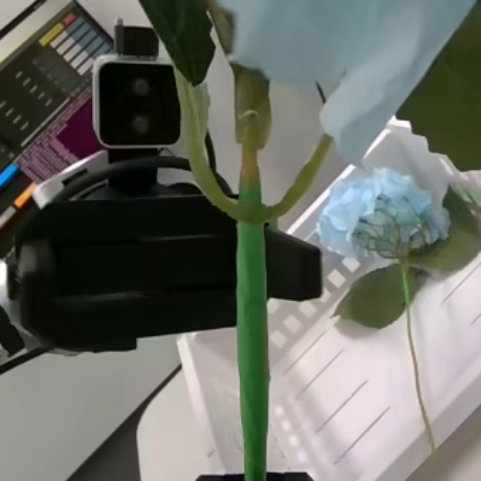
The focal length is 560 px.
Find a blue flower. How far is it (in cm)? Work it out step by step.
Location: (383, 213)
Edges: (319, 217), (446, 211)
Span in the image = sqrt((446 - 319)^2 + (217 - 211)^2) = 127 px
Real span: about 13.6 cm
Distance from the camera = focal length * real span / span in the image = 560 * 13.6 / 127 = 60.0 cm
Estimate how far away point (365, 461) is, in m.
0.48
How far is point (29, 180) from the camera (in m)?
1.74
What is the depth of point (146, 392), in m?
2.36
